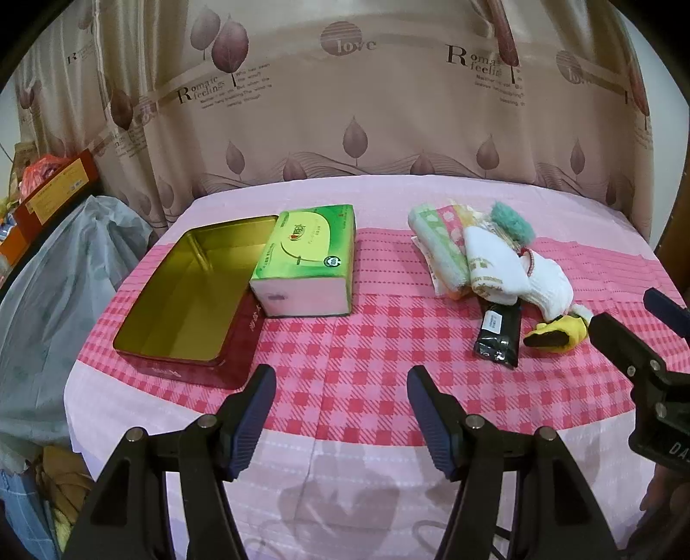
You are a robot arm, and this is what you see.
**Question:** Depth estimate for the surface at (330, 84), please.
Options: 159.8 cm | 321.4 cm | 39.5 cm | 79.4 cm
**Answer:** 39.5 cm

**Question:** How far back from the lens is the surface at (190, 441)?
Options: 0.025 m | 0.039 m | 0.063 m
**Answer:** 0.063 m

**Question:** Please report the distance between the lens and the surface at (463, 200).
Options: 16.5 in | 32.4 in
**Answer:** 16.5 in

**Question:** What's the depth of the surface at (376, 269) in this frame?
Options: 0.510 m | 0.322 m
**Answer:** 0.322 m

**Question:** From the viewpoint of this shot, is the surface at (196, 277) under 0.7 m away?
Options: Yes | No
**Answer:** Yes

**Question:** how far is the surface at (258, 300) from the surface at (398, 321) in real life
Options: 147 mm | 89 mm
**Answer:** 147 mm

